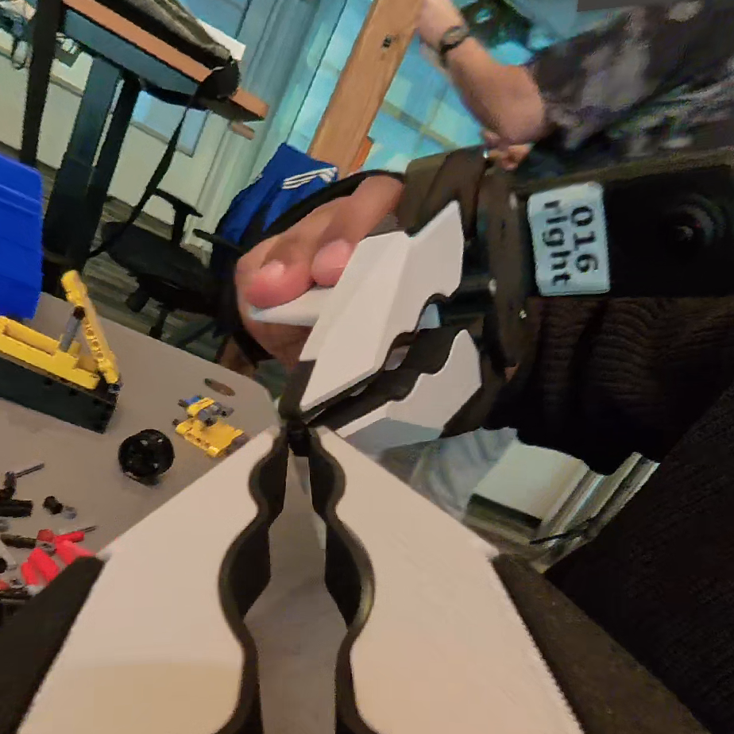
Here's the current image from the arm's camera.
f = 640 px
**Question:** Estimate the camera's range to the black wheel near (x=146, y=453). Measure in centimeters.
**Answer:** 38.2 centimetres

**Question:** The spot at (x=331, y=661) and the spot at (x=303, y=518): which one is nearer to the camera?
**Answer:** The spot at (x=331, y=661)

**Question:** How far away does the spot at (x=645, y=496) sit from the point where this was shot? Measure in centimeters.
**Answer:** 35.8 centimetres

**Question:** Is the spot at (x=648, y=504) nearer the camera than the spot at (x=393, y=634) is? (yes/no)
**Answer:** No

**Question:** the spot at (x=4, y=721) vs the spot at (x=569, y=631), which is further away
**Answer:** The spot at (x=569, y=631)

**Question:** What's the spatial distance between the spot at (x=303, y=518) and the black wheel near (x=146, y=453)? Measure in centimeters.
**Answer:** 13.1 centimetres

